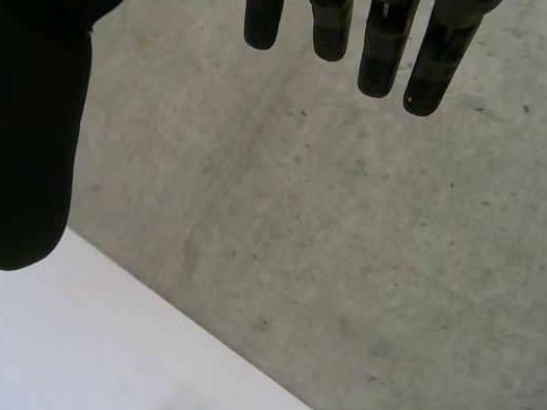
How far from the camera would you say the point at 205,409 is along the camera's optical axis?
0.552 meters

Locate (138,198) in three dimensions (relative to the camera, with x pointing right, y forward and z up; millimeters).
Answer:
(-260, 778, 12)

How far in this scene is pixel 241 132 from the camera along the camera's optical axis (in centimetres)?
73.1

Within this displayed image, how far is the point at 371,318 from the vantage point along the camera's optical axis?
0.693 meters

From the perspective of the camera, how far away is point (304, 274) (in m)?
0.715

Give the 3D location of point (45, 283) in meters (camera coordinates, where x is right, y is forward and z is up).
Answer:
(-0.349, 0.604, -0.121)

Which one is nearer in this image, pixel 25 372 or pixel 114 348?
pixel 25 372

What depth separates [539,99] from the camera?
629 millimetres

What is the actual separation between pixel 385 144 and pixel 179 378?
1.578 feet

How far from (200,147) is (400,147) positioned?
1.143 feet

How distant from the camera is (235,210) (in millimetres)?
738

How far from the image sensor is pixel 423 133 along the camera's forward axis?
66.6 cm

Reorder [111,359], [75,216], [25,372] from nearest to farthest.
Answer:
[25,372]
[111,359]
[75,216]

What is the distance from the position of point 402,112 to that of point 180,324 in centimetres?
52.2

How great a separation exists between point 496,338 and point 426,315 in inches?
4.18

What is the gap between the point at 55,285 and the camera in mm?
615

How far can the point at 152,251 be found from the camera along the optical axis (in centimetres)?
77.5

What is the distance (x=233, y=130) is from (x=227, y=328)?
361 mm

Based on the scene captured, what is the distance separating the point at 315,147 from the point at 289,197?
0.096 meters

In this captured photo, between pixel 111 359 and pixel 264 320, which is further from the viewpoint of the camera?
pixel 264 320

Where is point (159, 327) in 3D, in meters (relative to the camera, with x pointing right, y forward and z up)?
(-0.190, 0.672, -0.205)

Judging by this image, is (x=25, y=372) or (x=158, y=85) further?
(x=158, y=85)

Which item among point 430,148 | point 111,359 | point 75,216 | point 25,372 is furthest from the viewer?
point 75,216
